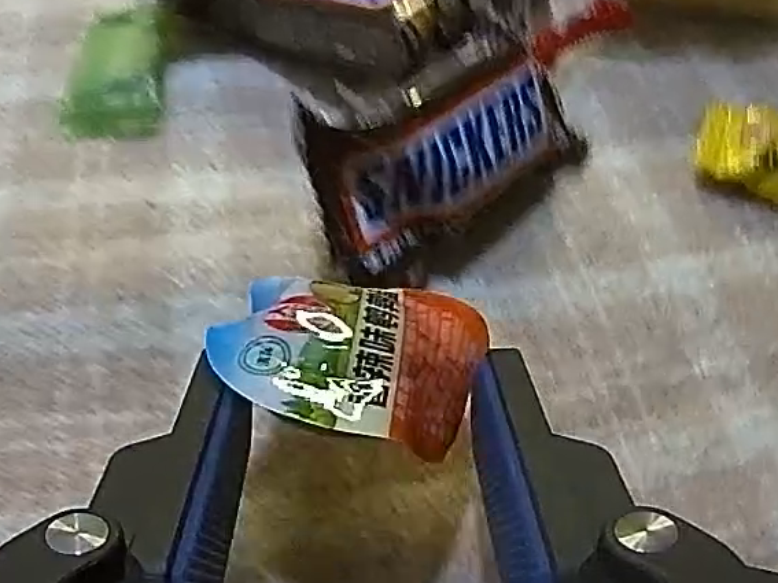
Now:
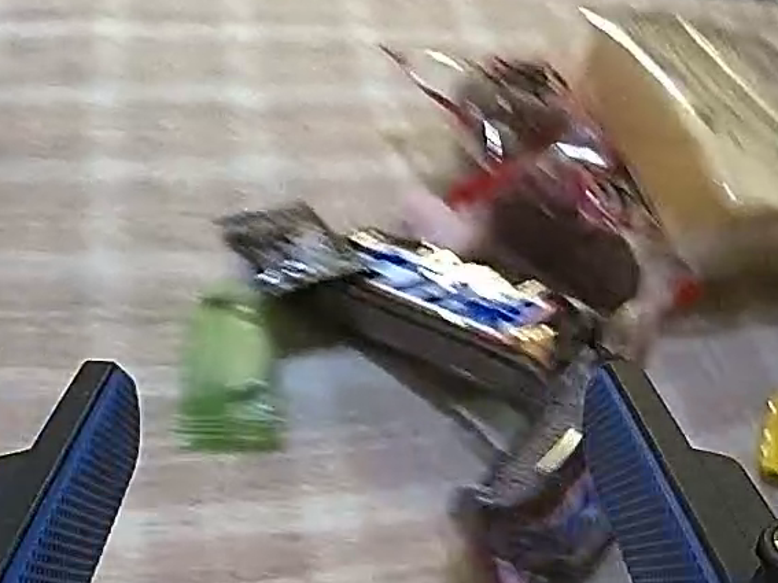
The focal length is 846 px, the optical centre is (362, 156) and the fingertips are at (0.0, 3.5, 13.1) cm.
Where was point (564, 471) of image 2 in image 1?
[426, 106]
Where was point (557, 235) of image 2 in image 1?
out of view
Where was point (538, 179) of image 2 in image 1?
out of view
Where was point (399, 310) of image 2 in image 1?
[282, 1]
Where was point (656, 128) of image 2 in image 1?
out of view
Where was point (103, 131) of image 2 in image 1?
out of view
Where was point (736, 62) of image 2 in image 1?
out of view
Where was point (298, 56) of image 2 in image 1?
out of view
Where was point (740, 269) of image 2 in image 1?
out of view
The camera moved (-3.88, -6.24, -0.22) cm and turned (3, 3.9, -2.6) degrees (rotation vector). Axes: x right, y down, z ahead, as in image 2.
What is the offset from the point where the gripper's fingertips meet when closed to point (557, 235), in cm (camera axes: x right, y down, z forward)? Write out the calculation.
Match in image 1: out of view, so can't triangulate
Depth by eye ≈ 21.3 cm
Right of the camera = (x − centre x) × depth / focal length = (557 − 362) × 21.3 / 846 = 4.9 cm
Down from the camera = (y − centre y) × depth / focal length = (235 − 156) × 21.3 / 846 = 2.0 cm
Offset = (right, down, depth) − fingertips = (4.9, 2.0, 21.3) − (0.0, 3.5, 13.1) = (4.9, -1.5, 8.2) cm
Between the fingers? no
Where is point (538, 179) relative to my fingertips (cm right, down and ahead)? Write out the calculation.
Match in image 1: out of view, so can't triangulate
Depth by eye ≈ 22.0 cm
Right of the camera = (x − centre x) × depth / focal length = (538 − 362) × 22.0 / 846 = 4.6 cm
Down from the camera = (y − centre y) × depth / focal length = (179 − 156) × 22.0 / 846 = 0.6 cm
Offset = (right, down, depth) − fingertips = (4.6, 0.6, 22.0) − (0.0, 3.5, 13.1) = (4.6, -2.9, 8.9) cm
Between the fingers? no
